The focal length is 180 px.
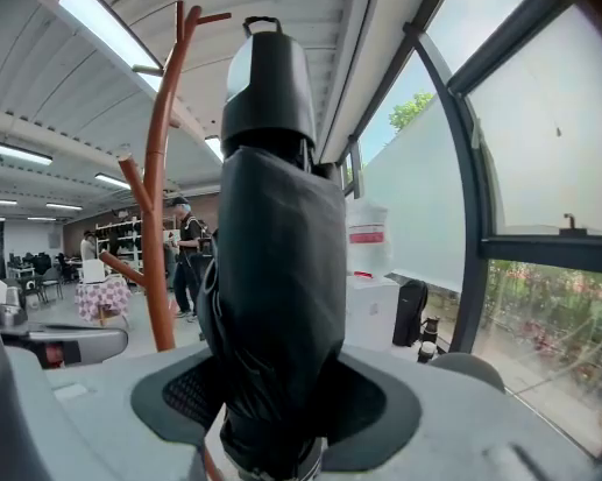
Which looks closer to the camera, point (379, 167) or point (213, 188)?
point (379, 167)

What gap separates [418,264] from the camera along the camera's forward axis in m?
1.322

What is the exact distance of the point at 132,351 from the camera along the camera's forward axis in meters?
1.133

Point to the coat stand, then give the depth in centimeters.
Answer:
[155,231], 20.6 centimeters

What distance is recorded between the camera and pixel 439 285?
1.077m

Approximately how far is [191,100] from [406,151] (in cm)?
241.3

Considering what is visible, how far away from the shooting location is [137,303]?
7.882 ft

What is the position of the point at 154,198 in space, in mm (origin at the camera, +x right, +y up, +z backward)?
(-210, 66, -203)

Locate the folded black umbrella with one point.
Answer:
[273,288]

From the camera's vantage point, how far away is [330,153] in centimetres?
292.0

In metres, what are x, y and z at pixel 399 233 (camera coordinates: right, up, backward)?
(0.931, 0.075, -1.585)

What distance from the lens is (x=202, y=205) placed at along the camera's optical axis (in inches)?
164.91

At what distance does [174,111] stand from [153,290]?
7.793 ft

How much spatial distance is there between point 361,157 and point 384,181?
2.521 feet

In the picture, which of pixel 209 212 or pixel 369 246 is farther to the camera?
pixel 209 212

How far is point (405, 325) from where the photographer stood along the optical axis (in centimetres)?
104.0

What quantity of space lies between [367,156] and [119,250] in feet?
20.359

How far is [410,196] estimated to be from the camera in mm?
1397

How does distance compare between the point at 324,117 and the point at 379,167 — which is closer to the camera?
the point at 379,167
